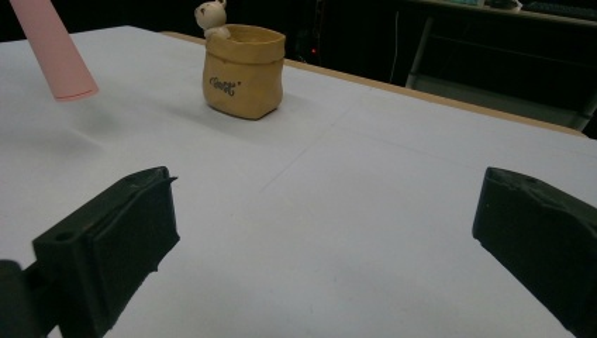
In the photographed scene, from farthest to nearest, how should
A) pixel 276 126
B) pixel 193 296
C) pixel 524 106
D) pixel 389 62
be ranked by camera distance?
pixel 389 62, pixel 524 106, pixel 276 126, pixel 193 296

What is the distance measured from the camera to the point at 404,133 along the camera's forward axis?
1.053 feet

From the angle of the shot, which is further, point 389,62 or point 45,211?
point 389,62

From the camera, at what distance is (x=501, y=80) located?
1415 mm

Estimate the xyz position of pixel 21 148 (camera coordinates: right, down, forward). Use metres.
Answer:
(-0.217, -0.016, 0.239)

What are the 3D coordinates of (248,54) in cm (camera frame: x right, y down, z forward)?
(-4.5, -10.3, 27.6)

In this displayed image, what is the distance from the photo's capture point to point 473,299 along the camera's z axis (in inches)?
6.42

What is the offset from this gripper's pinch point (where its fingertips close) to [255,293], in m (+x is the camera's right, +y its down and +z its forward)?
(-0.030, 0.057, 0.043)

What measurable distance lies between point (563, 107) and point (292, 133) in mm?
1577

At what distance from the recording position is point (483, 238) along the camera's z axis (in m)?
0.09

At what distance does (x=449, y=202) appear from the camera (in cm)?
23.0

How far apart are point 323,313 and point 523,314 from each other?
0.10 m

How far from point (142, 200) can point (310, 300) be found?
0.365ft

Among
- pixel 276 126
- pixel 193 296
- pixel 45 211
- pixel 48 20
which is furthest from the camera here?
pixel 276 126

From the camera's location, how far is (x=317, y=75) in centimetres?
46.1

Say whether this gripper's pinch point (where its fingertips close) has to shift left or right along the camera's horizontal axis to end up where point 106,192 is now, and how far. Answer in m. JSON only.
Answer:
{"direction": "left", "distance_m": 0.054}

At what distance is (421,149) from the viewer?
0.962 feet

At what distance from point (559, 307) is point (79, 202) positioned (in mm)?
238

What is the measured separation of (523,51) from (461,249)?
1.54 meters

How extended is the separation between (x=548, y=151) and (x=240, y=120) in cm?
31.7

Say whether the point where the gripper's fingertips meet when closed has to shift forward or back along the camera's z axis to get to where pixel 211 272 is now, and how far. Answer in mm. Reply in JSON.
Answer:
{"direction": "forward", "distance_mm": 51}

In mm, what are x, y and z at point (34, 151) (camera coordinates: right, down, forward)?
(-206, -14, 238)

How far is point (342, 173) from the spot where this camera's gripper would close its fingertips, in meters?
0.14

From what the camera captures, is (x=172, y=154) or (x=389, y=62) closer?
(x=172, y=154)

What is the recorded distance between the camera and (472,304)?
6.29 inches

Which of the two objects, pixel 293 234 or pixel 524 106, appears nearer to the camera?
pixel 293 234

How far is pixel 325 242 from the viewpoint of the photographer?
0.19 metres
